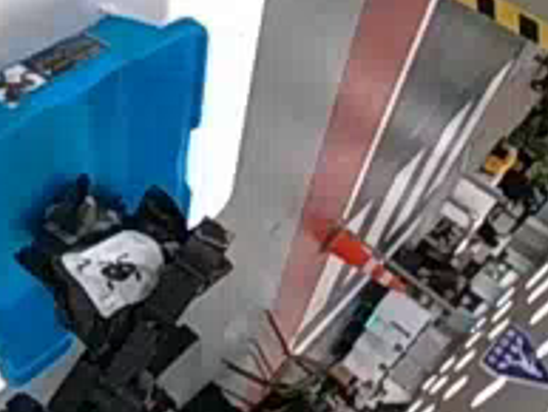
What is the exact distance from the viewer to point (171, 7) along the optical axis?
1.744 ft

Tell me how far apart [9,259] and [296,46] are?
2.19m

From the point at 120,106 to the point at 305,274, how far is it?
4.65 meters

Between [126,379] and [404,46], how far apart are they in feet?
11.61

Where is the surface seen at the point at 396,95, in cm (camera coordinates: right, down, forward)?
(75.8, -69.7, 404.8)

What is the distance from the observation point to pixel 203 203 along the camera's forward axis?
32.48 inches

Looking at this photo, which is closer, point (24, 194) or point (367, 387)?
point (24, 194)

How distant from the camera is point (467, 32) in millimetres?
4381

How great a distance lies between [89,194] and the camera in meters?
0.53

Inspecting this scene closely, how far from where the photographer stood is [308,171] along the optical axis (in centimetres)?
364.4

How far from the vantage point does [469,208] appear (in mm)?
9366

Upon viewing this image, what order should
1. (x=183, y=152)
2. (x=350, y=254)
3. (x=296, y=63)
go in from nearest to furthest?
1. (x=183, y=152)
2. (x=296, y=63)
3. (x=350, y=254)

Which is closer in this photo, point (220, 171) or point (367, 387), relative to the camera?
point (220, 171)

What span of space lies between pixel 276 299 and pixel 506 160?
640.7 centimetres

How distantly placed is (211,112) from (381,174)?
441.1cm

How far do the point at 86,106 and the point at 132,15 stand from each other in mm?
87

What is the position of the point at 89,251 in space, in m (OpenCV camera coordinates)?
(-0.125, 0.031, 0.404)

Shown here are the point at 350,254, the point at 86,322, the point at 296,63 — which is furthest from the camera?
the point at 350,254

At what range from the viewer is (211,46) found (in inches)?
24.50

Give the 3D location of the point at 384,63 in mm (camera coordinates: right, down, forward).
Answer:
(609, -794, 3593)

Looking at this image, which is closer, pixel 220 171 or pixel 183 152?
pixel 183 152

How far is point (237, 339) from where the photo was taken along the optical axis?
4.72 m

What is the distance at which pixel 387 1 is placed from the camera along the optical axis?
10.052ft
